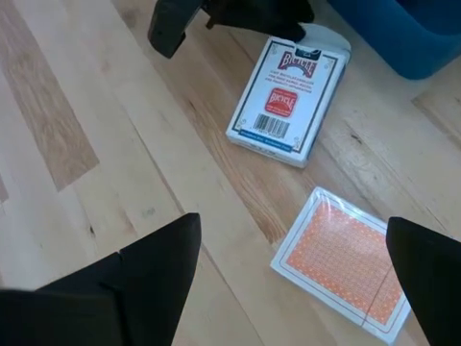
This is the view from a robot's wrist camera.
### Could you estimate how far the playing-card box at column 332, row 258 is from the fingertips of the gripper (mm)?
approx. 114 millimetres

